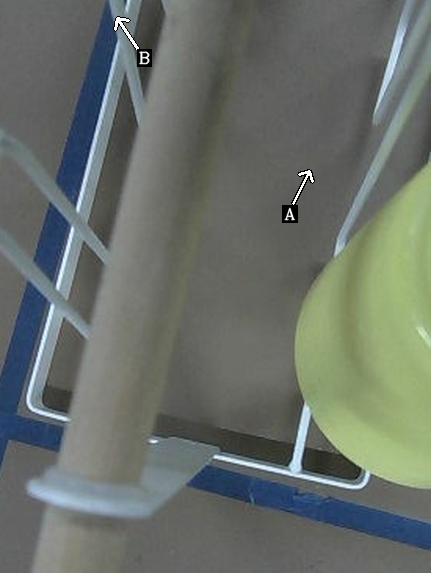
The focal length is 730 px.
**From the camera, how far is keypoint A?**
11 inches

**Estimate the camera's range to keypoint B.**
12 inches

